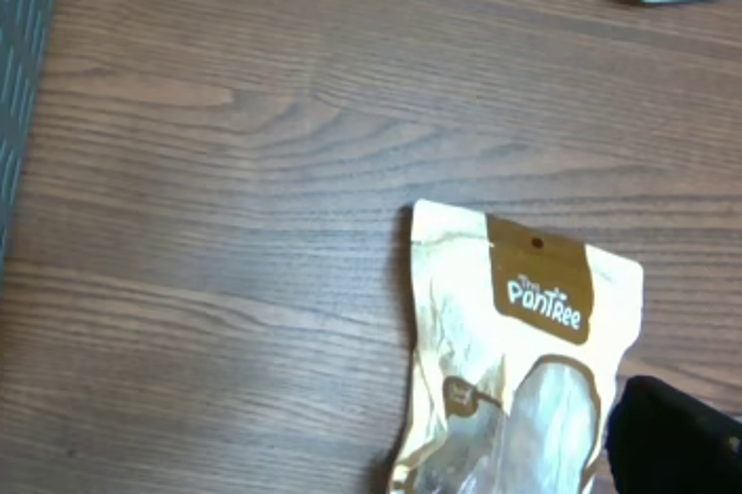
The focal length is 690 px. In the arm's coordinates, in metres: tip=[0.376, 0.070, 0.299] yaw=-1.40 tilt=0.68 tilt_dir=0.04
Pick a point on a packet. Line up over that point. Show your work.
Packet: at (530, 298)
Going straight down, the gripper lands at: (220, 337)
Gap right in the picture ≈ 0.166 m
Gap up in the picture ≈ 0.022 m
Picture right, in the arm's axes = (cos(yaw), sin(yaw)) = (cos(-1.40), sin(-1.40)) = (0.170, -0.985)
Picture up, in the arm's axes = (-sin(yaw), cos(yaw)) = (0.985, 0.170)
Move = gap right × picture right + gap up × picture up = 0.166 × (0.170, -0.985) + 0.022 × (0.985, 0.170) = (0.050, -0.160) m
Target = tip + move = (0.376, 0.070) + (0.050, -0.160) = (0.426, -0.090) m
Length of the move = √(0.050² + (-0.160)²) = 0.168 m
Lined up to begin with (within 0.02 m)? 0.168 ≥ 0.02, so no
